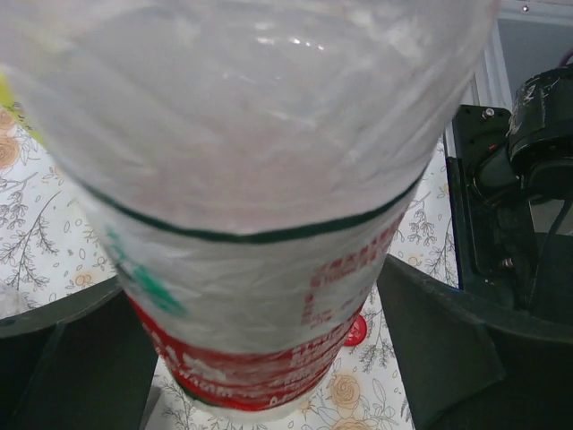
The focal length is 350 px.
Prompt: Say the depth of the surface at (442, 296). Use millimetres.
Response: 96 millimetres

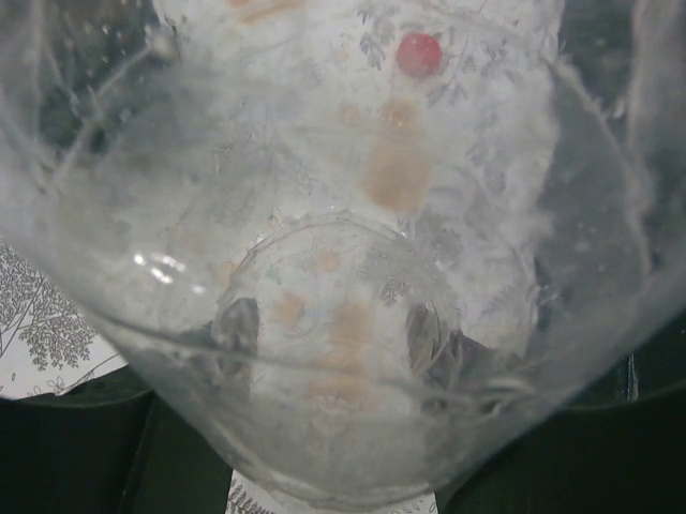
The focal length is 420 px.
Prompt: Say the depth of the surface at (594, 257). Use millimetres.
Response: 273 millimetres

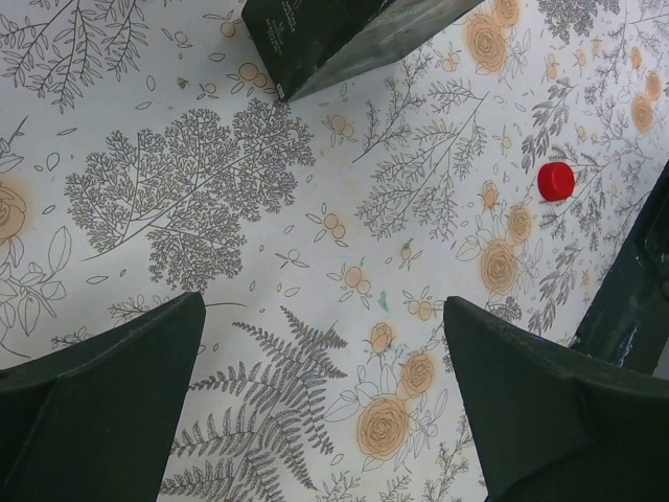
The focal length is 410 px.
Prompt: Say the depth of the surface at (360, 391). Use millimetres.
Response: 254 millimetres

